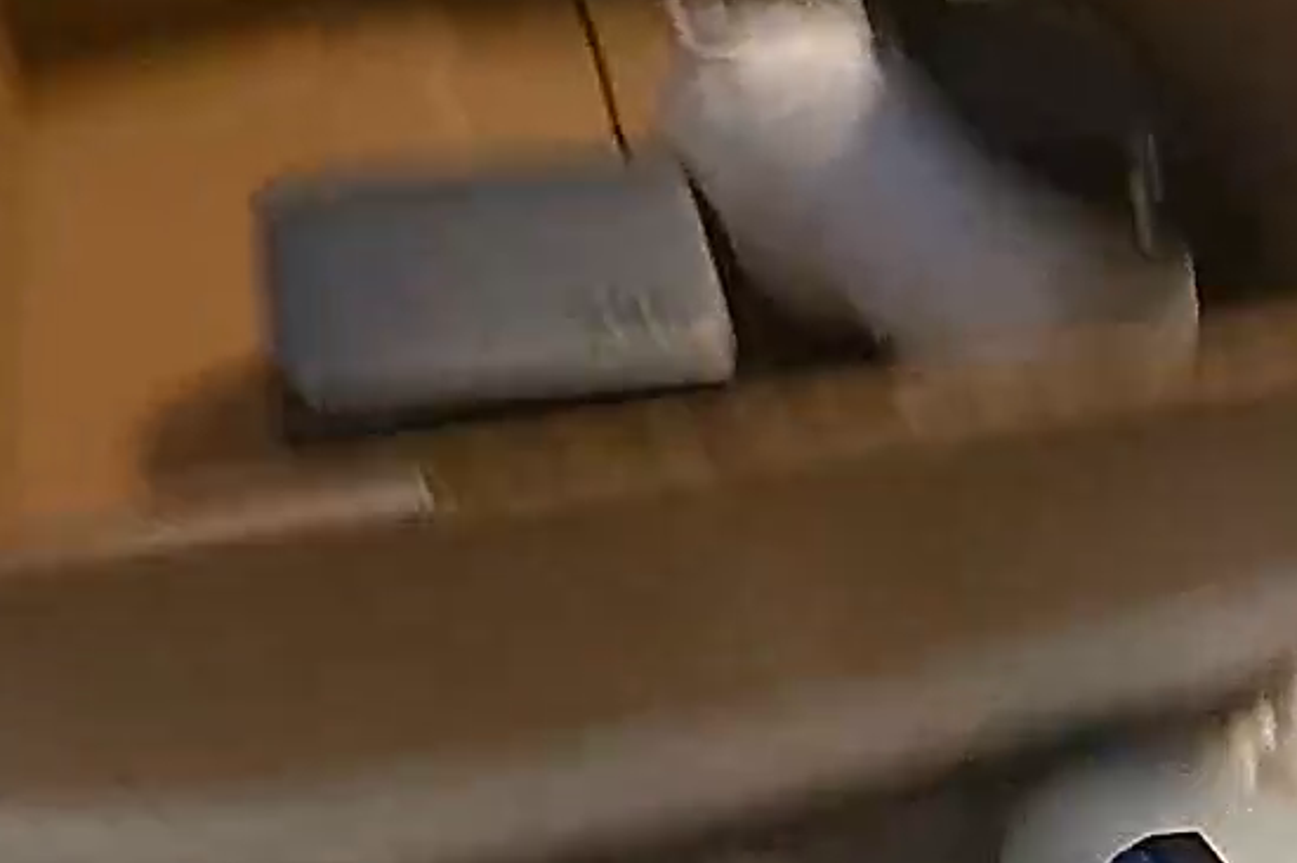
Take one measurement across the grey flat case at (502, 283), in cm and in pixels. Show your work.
Physical size ≈ 6.2 cm
Opposite edges: (267, 316), (713, 254)
Size in the image = √((713 − 267)² + (316 − 254)²) = 450 px
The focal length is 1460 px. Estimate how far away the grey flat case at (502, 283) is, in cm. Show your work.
Distance = focal length × physical size / size in the image = 1460 × 6.2 / 450 = 20.1 cm
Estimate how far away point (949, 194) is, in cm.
17.4
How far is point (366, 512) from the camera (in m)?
0.100
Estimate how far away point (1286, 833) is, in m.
0.158
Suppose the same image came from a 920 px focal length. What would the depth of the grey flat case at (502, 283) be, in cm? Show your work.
Distance = focal length × physical size / size in the image = 920 × 6.2 / 450 = 12.7 cm
